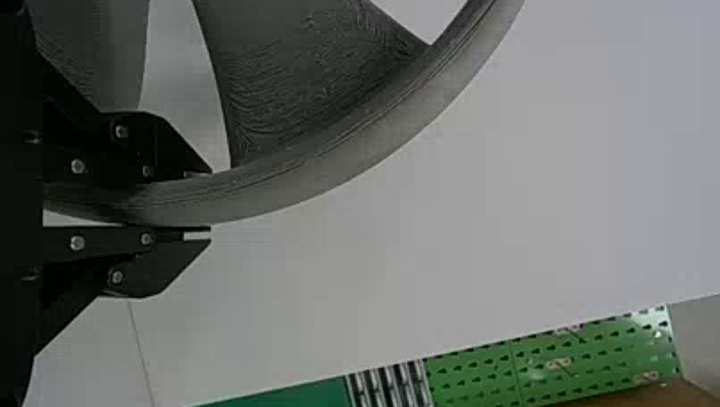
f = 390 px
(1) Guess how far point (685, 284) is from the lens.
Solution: It's roughly 0.324 m from the lens.
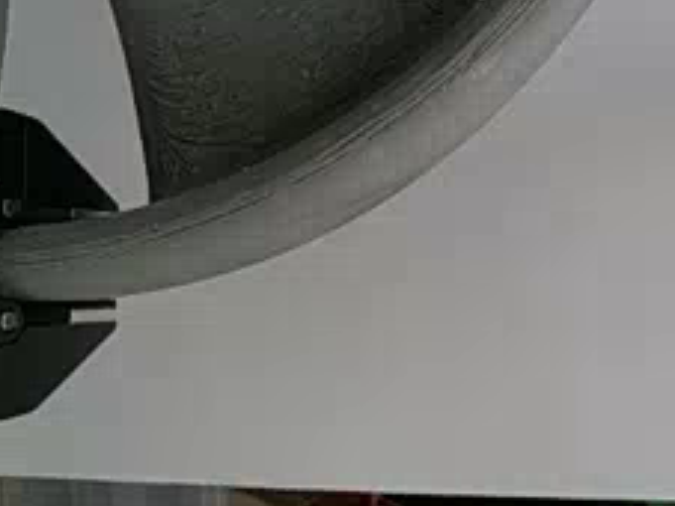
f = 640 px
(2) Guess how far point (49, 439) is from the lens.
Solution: It's roughly 0.450 m from the lens.
